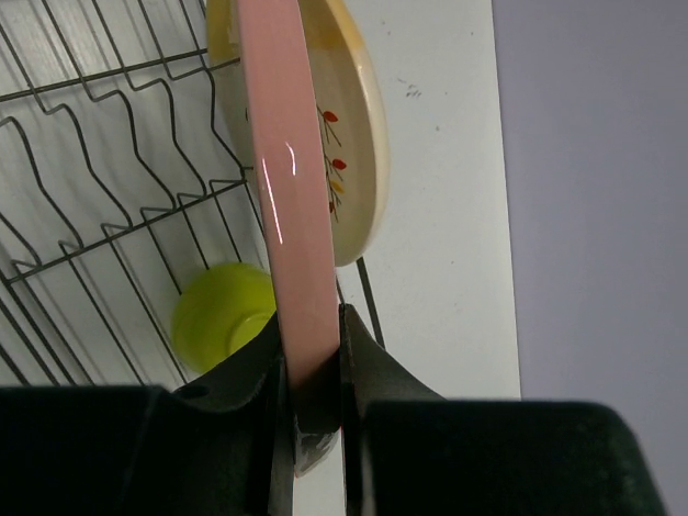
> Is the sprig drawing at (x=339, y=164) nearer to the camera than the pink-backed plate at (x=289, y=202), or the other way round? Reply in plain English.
Of the pink-backed plate at (x=289, y=202) and the sprig drawing at (x=339, y=164), nearest the camera position is the pink-backed plate.
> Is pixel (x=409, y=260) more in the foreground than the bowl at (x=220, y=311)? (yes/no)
no
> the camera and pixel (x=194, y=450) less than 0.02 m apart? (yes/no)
no
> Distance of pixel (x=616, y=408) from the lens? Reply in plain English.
Relative to the camera, pixel (x=616, y=408) sits at a depth of 685 mm.
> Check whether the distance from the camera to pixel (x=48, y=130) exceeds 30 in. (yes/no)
no
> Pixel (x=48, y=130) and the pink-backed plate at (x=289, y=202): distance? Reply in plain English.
Taking depth into account, pixel (x=48, y=130) and the pink-backed plate at (x=289, y=202) are 303 mm apart.
